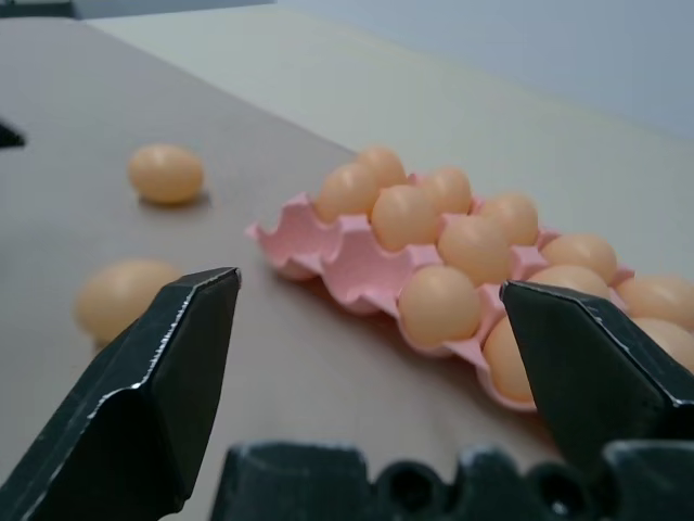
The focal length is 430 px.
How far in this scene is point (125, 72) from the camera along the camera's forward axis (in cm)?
50.3

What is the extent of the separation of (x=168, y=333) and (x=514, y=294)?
0.073 m

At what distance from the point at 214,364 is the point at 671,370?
7.5 cm

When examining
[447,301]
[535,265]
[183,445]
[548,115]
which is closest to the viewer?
[183,445]

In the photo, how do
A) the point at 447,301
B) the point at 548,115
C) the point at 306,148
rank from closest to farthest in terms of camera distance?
the point at 447,301
the point at 306,148
the point at 548,115

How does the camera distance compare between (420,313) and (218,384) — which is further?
(420,313)

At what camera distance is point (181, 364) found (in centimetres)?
6.5

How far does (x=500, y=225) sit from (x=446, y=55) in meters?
0.510

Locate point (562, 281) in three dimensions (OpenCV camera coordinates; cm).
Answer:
(11.4, 1.2, 22.0)

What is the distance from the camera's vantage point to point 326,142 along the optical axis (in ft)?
1.370

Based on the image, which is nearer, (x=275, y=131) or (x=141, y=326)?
(x=141, y=326)

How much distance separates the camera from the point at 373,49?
0.718m

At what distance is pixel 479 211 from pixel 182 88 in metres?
0.375

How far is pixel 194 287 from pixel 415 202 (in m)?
0.199

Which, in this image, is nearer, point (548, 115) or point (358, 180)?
point (358, 180)

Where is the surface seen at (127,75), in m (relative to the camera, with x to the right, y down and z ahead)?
(-0.250, -0.214, 0.495)

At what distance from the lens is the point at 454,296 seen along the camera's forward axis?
0.200 metres

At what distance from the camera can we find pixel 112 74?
1.614ft

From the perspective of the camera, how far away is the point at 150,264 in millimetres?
210

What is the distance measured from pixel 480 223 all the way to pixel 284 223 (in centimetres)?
11.8

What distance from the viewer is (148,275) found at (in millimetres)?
207

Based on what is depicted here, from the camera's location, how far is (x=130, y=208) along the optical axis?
302 mm

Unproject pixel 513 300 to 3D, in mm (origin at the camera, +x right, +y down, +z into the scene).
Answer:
(39, 9, 97)
